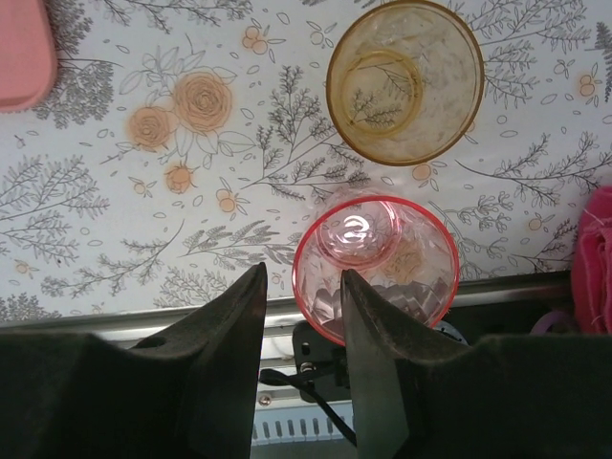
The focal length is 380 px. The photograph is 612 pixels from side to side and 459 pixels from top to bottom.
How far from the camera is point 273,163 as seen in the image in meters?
0.262

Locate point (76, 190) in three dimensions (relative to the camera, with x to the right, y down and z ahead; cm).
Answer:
(-16.7, -2.7, 26.9)

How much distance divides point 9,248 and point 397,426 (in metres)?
0.327

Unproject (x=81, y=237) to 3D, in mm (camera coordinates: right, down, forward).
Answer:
(-169, 7, 279)

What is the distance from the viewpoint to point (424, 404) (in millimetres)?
53

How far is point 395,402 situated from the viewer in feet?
0.189

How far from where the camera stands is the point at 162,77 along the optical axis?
0.808 feet

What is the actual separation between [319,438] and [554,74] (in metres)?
0.335

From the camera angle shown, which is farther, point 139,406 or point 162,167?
point 162,167

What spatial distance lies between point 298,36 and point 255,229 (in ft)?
0.435

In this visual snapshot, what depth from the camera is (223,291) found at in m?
0.290

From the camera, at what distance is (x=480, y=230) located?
0.898ft

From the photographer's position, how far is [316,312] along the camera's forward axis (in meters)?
0.204

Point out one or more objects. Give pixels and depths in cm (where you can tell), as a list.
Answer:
- pink glass (378, 252)
- amber glass (404, 82)
- rail (124, 327): 30.1 cm

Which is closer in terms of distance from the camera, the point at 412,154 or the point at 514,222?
the point at 412,154

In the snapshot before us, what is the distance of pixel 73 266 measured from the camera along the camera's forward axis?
0.286 meters

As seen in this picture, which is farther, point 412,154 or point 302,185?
point 302,185

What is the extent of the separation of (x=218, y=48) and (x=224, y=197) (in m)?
0.098
